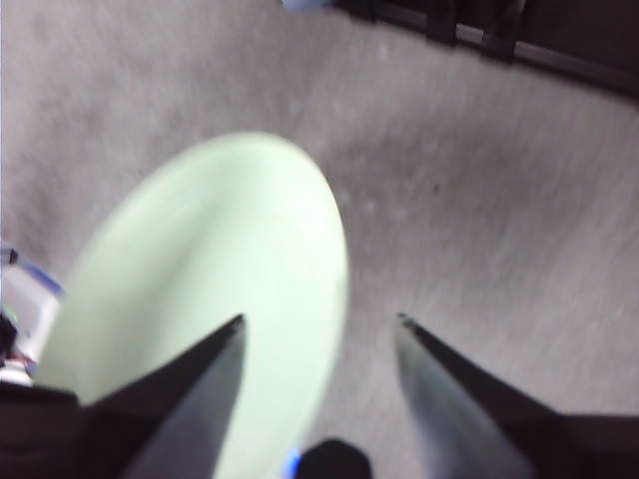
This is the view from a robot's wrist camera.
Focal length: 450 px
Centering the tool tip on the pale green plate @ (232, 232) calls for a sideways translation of 5.9 cm left.
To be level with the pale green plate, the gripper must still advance 15.6 cm.
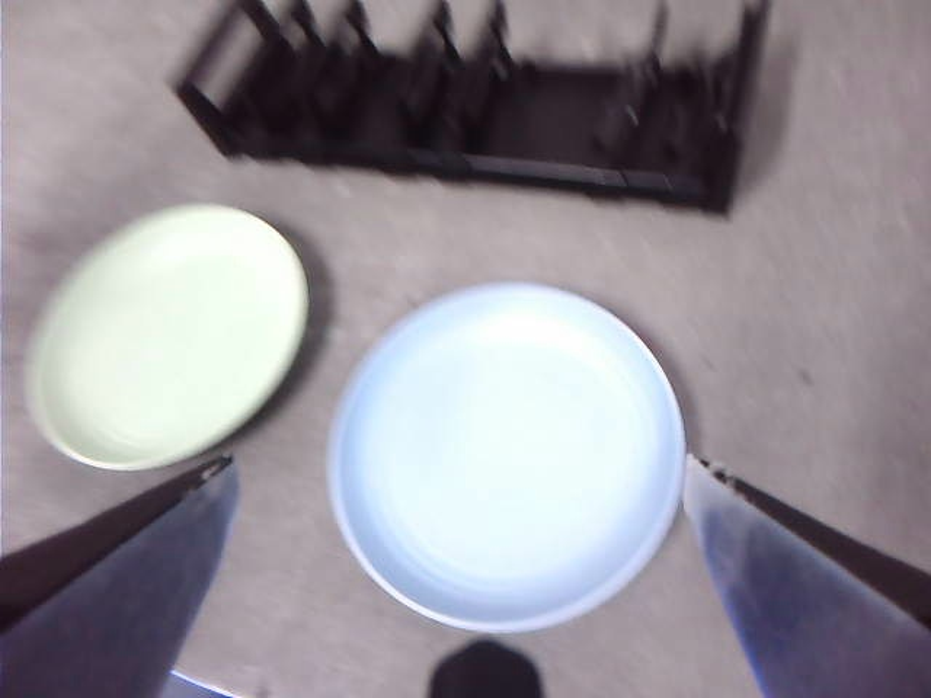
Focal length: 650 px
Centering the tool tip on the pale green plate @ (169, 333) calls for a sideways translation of 22.2 cm left.
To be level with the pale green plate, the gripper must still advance 34.2 cm.
